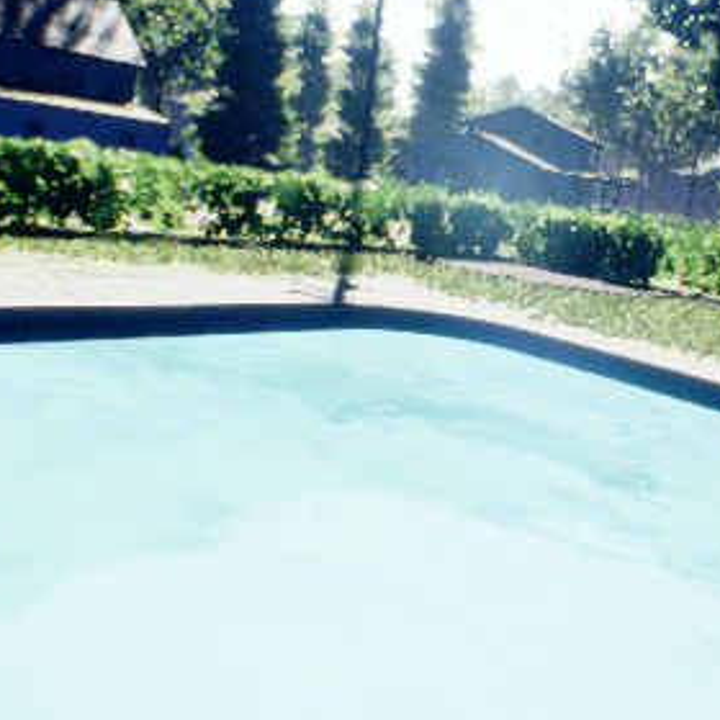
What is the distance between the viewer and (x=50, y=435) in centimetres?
1082

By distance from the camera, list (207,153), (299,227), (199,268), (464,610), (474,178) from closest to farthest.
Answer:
(464,610)
(199,268)
(299,227)
(207,153)
(474,178)

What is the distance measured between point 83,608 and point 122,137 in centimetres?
4526

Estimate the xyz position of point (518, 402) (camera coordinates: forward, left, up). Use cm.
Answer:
(1282, -255, -65)

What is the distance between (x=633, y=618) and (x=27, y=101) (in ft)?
150

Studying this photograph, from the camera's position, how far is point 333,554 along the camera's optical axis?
11322 mm

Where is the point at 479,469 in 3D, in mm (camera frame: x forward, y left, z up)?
(13436, -2023, -1753)

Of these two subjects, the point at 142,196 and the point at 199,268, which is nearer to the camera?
the point at 199,268

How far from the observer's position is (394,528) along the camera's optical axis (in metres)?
12.3

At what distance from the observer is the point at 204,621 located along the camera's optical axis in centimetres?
951

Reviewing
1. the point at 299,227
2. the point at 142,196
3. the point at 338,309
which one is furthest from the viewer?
the point at 299,227

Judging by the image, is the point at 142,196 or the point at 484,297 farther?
the point at 142,196

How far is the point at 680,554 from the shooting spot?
35.4 ft

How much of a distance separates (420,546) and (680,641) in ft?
12.4

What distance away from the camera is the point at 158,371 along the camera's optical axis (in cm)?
1146

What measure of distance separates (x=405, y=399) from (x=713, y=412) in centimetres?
513

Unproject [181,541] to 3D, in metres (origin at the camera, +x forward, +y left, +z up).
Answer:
(11.61, 2.21, -2.33)

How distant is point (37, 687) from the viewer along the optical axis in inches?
326

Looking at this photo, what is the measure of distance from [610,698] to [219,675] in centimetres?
378

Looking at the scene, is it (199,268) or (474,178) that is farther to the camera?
(474,178)

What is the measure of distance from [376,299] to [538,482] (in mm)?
4084

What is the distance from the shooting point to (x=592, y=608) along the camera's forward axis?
9.92 metres

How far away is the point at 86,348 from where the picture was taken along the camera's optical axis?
10.8 m
